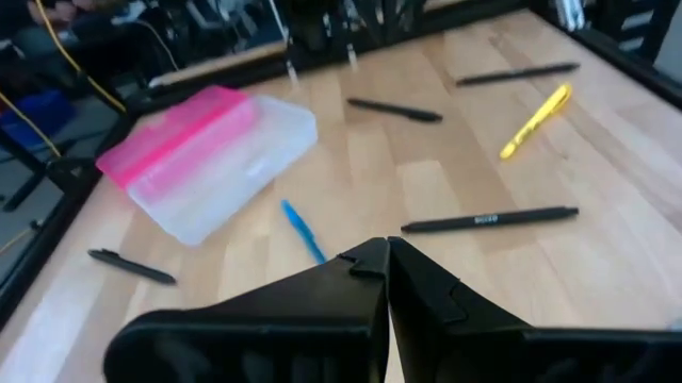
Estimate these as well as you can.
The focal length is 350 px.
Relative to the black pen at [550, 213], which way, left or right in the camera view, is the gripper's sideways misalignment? left
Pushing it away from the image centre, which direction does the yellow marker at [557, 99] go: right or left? right
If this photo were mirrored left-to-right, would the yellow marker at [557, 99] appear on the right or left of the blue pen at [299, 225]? left
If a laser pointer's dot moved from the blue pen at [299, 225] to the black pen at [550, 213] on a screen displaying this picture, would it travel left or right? right
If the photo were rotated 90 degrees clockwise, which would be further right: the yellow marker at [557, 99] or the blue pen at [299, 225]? the yellow marker
